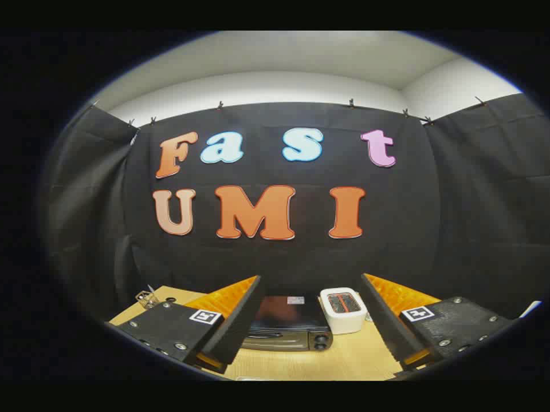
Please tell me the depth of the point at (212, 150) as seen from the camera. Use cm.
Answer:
I'd say 97.1 centimetres.
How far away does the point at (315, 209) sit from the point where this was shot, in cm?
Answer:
Maybe 88.5 centimetres.
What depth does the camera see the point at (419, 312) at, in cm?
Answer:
The point at (419, 312) sits about 5.6 centimetres away.
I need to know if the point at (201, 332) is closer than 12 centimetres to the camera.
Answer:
yep
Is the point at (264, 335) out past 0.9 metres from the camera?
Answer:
nope
